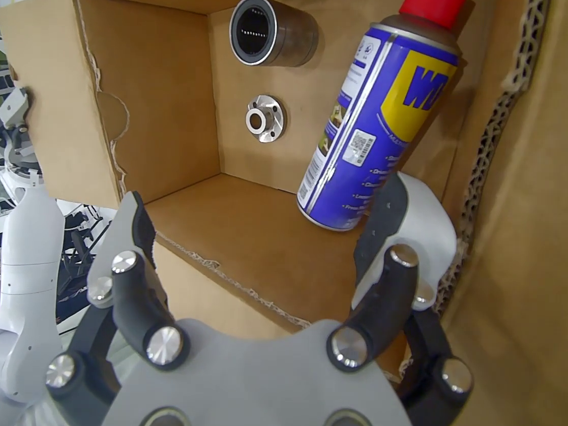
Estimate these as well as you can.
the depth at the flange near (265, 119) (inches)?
9.3 in

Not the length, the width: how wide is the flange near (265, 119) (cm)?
4.3 cm

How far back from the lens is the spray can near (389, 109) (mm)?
134 mm

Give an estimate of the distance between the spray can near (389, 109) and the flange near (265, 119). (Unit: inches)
4.9 in

